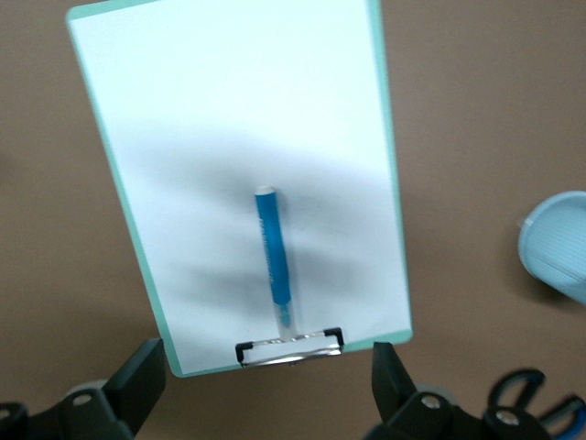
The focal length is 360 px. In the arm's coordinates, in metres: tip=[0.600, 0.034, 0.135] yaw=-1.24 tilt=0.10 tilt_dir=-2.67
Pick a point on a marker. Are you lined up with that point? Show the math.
Marker: pixel (273, 258)
Where the gripper would land: (277, 262)
Gap right in the picture ≈ -0.004 m
Gap up in the picture ≈ 0.004 m
Picture right, in the arm's axes = (cos(yaw), sin(yaw)) = (cos(-1.24), sin(-1.24)) = (0.325, -0.946)
Picture up, in the arm's axes = (-sin(yaw), cos(yaw)) = (0.946, 0.325)
Move = gap right × picture right + gap up × picture up = -0.004 × (0.325, -0.946) + 0.004 × (0.946, 0.325) = (0.002, 0.005) m
New position = tip + move = (0.600, 0.034) + (0.002, 0.005) = (0.602, 0.039) m
Distance to move = √(0.002² + 0.005²) = 0.005 m
Lined up (within 0.02 m)? 0.005 < 0.02, so yes
